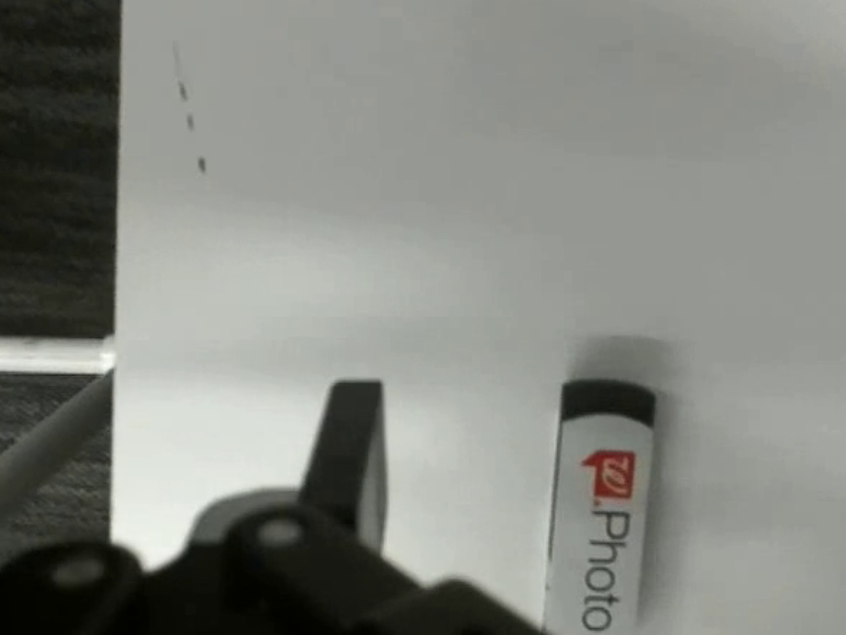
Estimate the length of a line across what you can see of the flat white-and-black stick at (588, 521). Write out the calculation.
Physical size ≈ 1.9 cm
Edge pixels: (552, 518), (646, 526)
Apparent size = √((646 - 552)² + (526 - 518)²) = 94 px
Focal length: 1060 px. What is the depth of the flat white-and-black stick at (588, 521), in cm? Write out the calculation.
Depth = focal length × physical size / apparent size = 1060 × 1.9 / 94 = 21.4 cm
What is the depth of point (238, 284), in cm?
20.9
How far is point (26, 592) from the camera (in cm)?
9.9
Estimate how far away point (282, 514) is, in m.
0.112
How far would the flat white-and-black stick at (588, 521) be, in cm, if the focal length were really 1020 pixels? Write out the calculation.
Depth = focal length × physical size / apparent size = 1020 × 1.9 / 94 = 20.6 cm
